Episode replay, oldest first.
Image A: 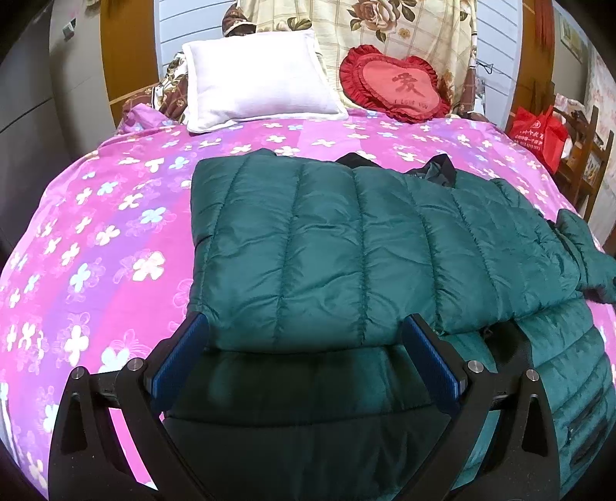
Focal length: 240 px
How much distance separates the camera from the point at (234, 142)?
402 millimeters
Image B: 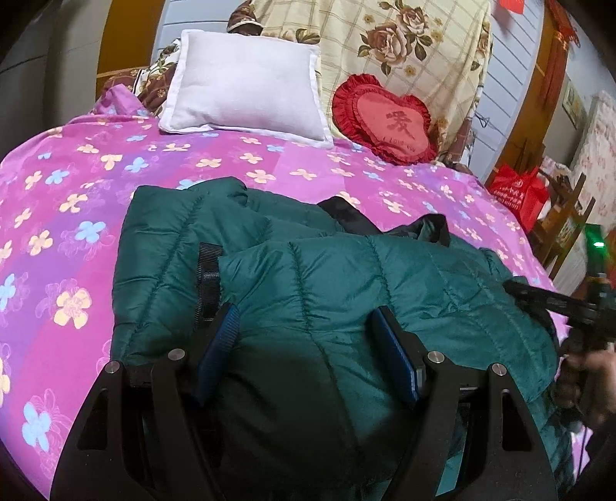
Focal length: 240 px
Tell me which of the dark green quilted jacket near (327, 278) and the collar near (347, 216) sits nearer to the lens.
the dark green quilted jacket
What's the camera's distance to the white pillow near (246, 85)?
430 millimeters
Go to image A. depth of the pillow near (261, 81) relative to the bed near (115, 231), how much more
243 millimeters
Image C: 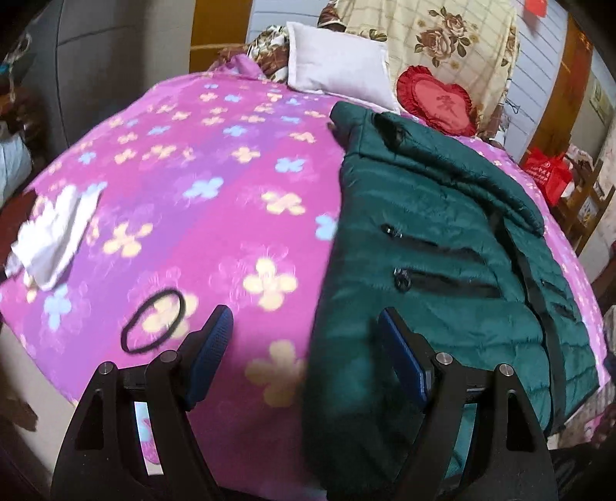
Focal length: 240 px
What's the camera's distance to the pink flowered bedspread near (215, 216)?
203 millimeters
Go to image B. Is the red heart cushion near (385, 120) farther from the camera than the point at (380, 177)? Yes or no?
yes
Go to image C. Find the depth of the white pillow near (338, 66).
618 millimeters
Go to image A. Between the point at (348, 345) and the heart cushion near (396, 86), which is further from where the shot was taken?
the heart cushion near (396, 86)
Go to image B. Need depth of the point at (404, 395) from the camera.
64 millimeters
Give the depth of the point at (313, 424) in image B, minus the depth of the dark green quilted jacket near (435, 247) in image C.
-120 millimeters
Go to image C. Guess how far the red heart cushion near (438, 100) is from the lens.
803 millimeters
